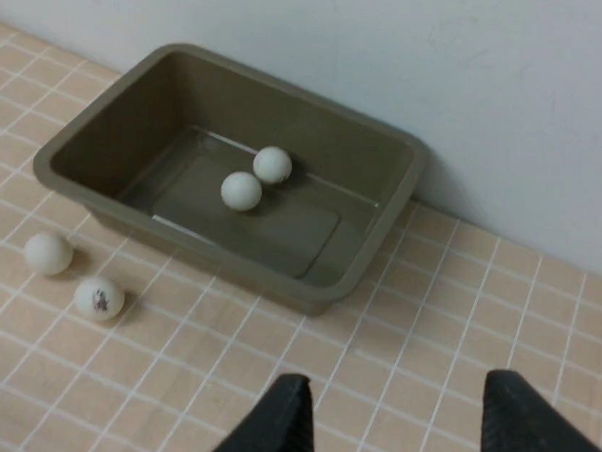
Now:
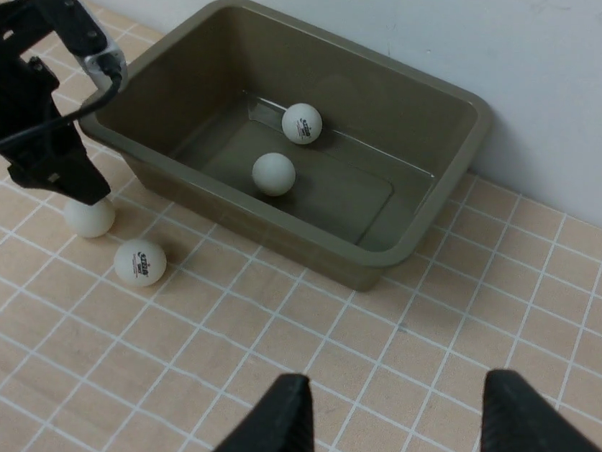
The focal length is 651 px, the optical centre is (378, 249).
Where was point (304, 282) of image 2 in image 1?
[258, 310]
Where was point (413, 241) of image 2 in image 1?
[357, 270]
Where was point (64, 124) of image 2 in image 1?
moved
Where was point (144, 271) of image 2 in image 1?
[103, 308]
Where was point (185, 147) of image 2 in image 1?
[142, 183]
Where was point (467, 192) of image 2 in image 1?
[410, 219]
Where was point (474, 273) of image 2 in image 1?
[416, 295]
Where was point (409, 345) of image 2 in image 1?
[357, 364]
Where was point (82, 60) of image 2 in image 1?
moved
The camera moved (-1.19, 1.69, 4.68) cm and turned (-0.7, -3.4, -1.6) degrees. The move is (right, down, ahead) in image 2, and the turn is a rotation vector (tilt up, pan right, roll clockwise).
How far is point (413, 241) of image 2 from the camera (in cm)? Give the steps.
Same point in image 1: (357, 270)
Lens distortion: small
With the camera's turn undone = (357, 270) rotated by (0.7, 3.4, 1.6) degrees = (395, 262)
Parallax in y = 262 - 241 = 21 px
Pixels from centre = 262 - 249 = 13 px
Depth = (focal length * move down - pixels from centre * move ahead) / parallax = (651 * 1.69 - 13 * 4.68) / 21 = (1100.19 - 60.84) / 21 = 1039.35 / 21 = 49.5 cm
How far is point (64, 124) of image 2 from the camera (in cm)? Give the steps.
Same point in image 1: it moved, so can't triangulate
Estimated depth ≈ 45.7 cm
